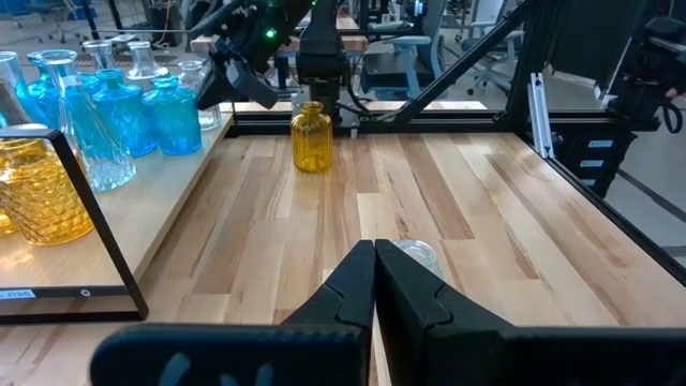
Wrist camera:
Suppose the gripper picks items starting from the bottom of the frame and working up. Which of the dimpled amber vase at column 41, row 205 or the blue vase at column 169, row 100 does it pick second?
A. the blue vase
B. the dimpled amber vase
Answer:
A. the blue vase
Were the dimpled amber vase at column 41, row 205 swapped with the blue vase at column 169, row 100, would the dimpled amber vase at column 41, row 205 move toward the left side of the frame?
A. no
B. yes
Answer:
A. no
If fog creeps into the image from the top edge, which of the blue vase at column 169, row 100 or the dimpled amber vase at column 41, row 205 is swallowed first?
A. the dimpled amber vase
B. the blue vase
Answer:
B. the blue vase
A crop window is centered on the dimpled amber vase at column 41, row 205. To re-center it on the blue vase at column 169, row 100, which way should it slide, right or left?
A. right
B. left
Answer:
A. right
